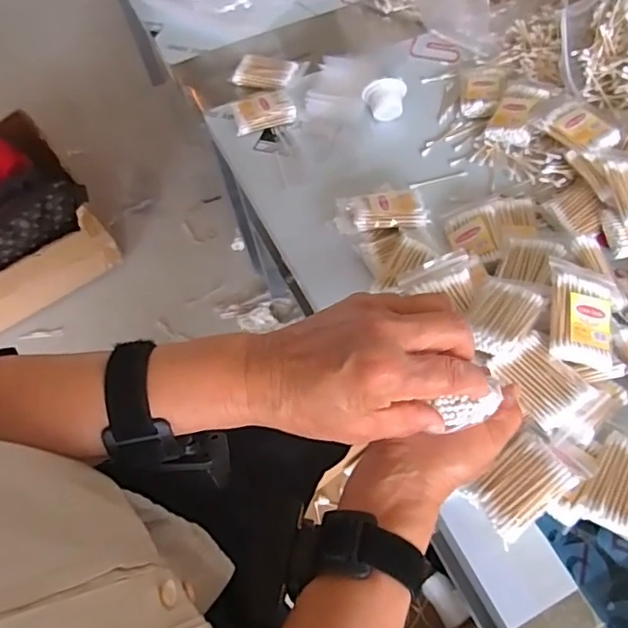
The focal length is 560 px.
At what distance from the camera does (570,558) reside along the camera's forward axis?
42.1cm

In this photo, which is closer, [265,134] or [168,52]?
[265,134]

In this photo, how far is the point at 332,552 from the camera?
0.962 ft

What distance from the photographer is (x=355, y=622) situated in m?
0.271

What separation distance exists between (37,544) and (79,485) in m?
0.055

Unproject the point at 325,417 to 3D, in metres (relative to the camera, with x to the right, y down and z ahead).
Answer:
(0.007, 0.054, 0.290)

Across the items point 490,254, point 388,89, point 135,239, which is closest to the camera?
point 490,254

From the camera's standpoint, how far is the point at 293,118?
70.6 cm

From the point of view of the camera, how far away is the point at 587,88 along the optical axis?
642 mm

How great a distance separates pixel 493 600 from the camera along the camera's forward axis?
41.5 cm

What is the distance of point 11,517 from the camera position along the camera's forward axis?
0.225m

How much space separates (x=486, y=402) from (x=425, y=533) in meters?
0.085

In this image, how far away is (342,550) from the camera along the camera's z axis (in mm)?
292

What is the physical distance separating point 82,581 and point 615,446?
15.53 inches

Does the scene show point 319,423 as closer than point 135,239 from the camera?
Yes

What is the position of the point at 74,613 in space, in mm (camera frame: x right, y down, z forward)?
(-84, 107, 205)

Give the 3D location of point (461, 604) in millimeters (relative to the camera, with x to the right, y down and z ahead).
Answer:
(214, 419, 779)

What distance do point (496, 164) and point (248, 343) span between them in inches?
17.68

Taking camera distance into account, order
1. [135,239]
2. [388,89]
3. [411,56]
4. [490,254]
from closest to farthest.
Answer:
[490,254]
[388,89]
[411,56]
[135,239]

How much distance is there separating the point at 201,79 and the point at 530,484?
67.3 centimetres

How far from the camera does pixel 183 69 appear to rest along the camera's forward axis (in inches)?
32.35

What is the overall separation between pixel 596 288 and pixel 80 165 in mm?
1267

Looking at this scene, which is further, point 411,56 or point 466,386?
point 411,56
